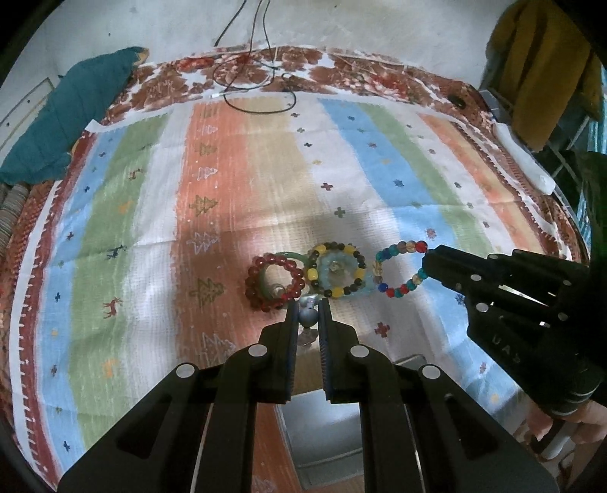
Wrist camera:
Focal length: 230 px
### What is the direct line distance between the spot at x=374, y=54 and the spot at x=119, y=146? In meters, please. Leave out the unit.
0.969

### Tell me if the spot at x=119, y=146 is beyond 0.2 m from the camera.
yes

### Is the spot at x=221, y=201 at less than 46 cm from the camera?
yes

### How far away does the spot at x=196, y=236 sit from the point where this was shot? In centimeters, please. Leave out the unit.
27.8

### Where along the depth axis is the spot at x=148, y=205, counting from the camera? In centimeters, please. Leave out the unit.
29.0

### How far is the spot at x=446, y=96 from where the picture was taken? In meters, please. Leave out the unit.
0.715

